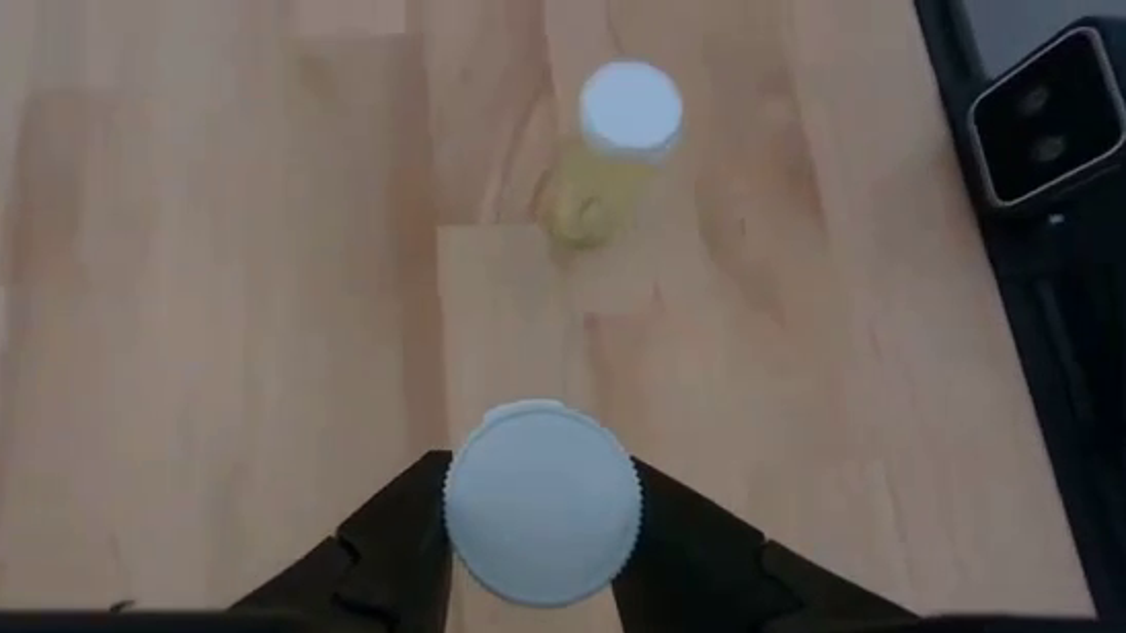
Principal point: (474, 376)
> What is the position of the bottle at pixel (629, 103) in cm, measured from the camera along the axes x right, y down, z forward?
[4.0, -7.0, 16.9]
